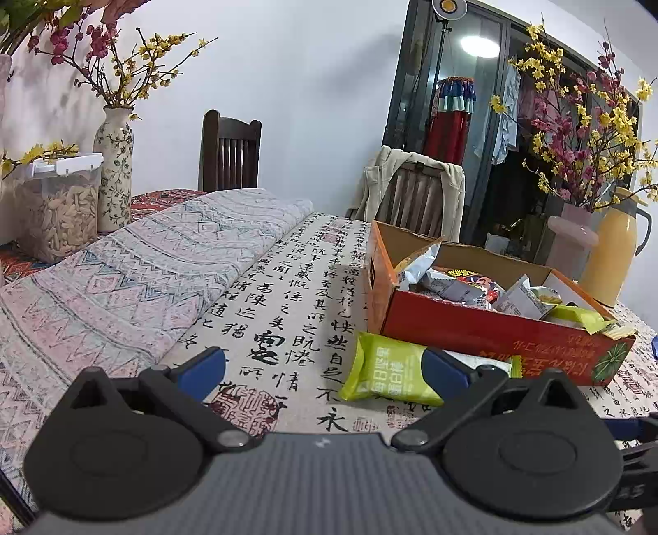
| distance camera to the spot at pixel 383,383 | 0.20m. |
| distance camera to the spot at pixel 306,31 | 1.37m. |
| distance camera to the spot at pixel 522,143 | 2.35m. |
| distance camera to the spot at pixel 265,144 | 1.35m. |
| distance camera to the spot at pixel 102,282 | 0.25m. |
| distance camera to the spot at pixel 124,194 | 0.40m. |
